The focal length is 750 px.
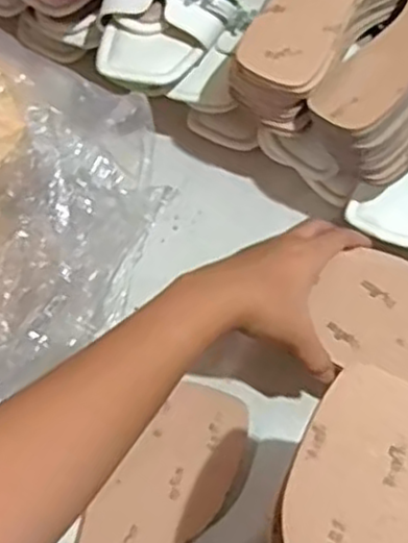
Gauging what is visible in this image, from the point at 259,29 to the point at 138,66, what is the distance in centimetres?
10.1

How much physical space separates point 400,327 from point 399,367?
0.087ft

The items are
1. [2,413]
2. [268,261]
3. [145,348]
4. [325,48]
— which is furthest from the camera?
[325,48]

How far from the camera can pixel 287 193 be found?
2.035ft

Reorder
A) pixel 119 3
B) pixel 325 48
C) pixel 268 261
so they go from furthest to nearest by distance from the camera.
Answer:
pixel 119 3, pixel 325 48, pixel 268 261

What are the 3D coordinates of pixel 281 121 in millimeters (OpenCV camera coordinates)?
(57, -111, 550)

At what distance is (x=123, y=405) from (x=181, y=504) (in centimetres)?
15.7

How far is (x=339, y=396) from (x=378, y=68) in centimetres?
25.4

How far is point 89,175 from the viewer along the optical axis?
45.2 centimetres

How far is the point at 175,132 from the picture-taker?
64.8 centimetres

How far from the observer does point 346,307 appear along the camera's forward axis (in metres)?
0.515

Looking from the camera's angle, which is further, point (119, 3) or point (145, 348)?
point (119, 3)

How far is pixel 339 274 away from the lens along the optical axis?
0.523 m

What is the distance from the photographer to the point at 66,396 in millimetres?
386

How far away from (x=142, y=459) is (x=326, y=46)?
317mm

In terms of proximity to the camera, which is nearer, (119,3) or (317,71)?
(317,71)

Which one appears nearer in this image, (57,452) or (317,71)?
(57,452)

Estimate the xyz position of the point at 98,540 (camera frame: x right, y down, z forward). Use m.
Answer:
(-0.071, 0.180, 0.518)

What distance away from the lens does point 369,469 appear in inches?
14.66

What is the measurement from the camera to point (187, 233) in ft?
2.038

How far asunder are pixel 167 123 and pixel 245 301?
0.836ft

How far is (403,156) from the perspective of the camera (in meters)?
0.533

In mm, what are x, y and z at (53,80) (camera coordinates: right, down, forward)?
(-96, -123, 477)
